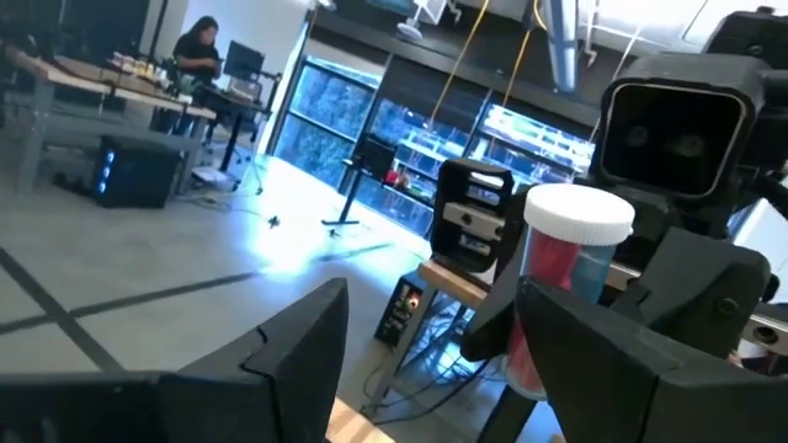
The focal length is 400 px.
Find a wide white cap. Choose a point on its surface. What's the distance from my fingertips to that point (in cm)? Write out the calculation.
Where the fingertips would meet: at (435, 295), depth ≈ 11.0 cm
Wide white cap: at (575, 213), depth ≈ 9.2 cm
Forward = object depth - fingertip depth = 9.2 - 11.0 = -1.8 cm
Right of the fingertips ≈ 3.1 cm
Down from the fingertips ≈ -2.2 cm
Total distance = √(forward² + right² + down²) = √((-1.8)² + 3.1² + (-2.2)²) = 4.2 cm
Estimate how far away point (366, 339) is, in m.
2.636
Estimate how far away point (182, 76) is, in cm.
310.6
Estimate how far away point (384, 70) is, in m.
4.863
